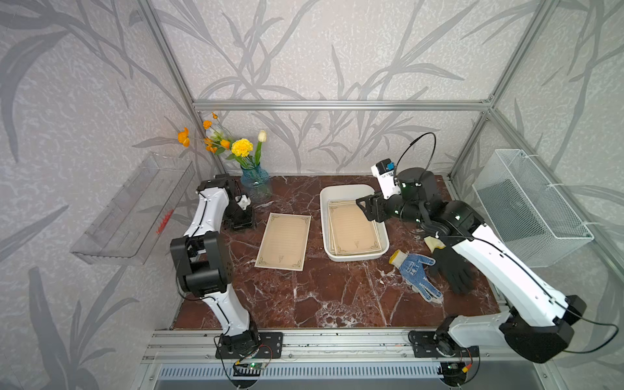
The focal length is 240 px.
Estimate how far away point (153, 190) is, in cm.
75.1
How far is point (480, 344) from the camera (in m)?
0.564
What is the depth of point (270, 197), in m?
1.144
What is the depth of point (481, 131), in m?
1.036
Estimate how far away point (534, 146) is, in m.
0.790
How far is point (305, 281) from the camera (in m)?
0.889
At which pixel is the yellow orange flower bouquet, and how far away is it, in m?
(216, 139), 1.020 m
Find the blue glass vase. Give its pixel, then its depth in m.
(256, 182), 1.045 m
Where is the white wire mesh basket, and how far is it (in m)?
(549, 234), 0.597 m
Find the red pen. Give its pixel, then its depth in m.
(163, 223), 0.667 m
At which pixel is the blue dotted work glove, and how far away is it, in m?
(411, 266), 0.916 m
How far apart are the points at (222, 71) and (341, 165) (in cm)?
64.8
